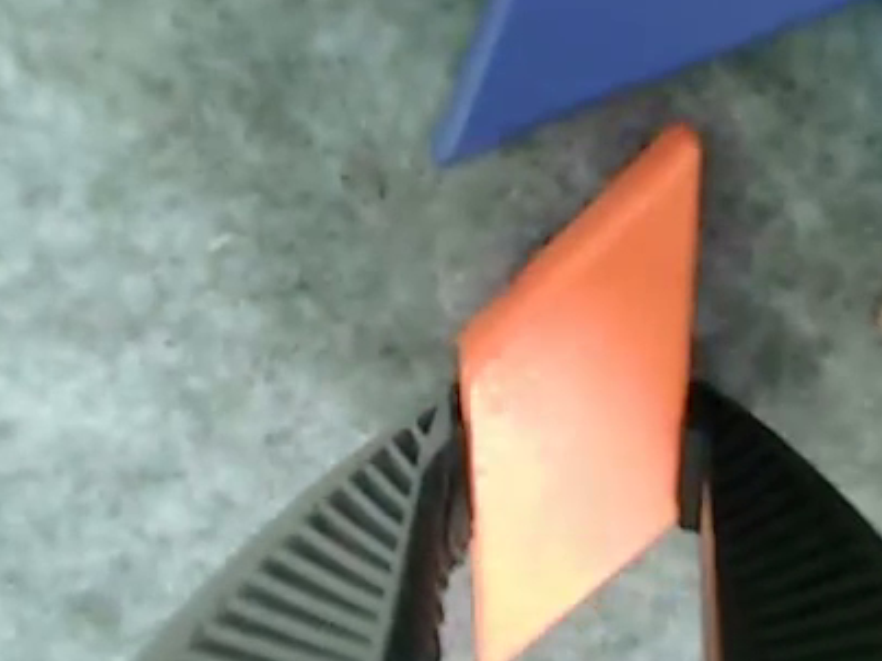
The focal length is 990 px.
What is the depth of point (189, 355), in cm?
10.4
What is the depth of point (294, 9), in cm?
8.8
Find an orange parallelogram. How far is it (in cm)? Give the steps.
Position in the image: (574, 364)
Endpoints: (463, 393), (684, 408)
Size in the image = √((684 - 463)² + (408 - 393)²) = 222 px
Real size ≈ 2.3 cm
Distance from the camera = focal length · real size / size in the image = 990 · 2.3 / 222 = 10.3 cm
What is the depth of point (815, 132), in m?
0.098
